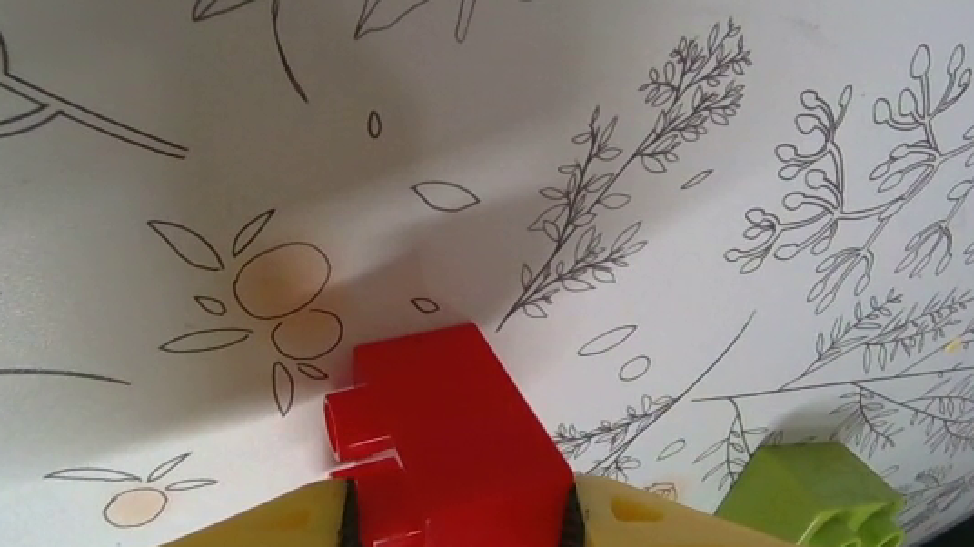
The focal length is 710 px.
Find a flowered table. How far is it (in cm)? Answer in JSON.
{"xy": [135, 46], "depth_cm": 7.3}
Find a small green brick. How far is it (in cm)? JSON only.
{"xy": [811, 500], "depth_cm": 15.1}
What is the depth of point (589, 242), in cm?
11.0
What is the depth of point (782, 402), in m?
0.156
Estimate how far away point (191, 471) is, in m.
0.104
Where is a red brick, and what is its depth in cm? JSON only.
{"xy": [446, 435], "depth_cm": 8.9}
